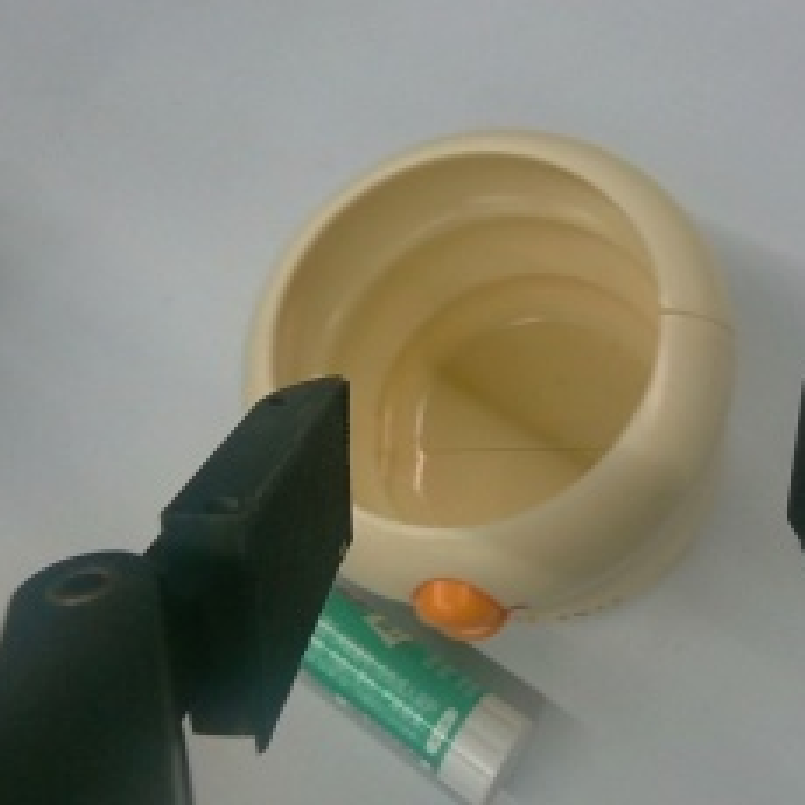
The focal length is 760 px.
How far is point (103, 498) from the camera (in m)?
0.273
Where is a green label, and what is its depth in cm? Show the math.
Pixel: (365, 659)
Edges: (361, 712), (412, 642)
Size in the image = √((412 - 361)² + (712 - 642)²) = 87 px
True size ≈ 2.2 cm
Distance = focal length · true size / size in the image = 760 · 2.2 / 87 = 19.2 cm
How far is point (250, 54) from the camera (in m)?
0.326
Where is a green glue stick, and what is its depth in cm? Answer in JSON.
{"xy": [449, 722], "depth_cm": 19.4}
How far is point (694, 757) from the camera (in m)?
0.201
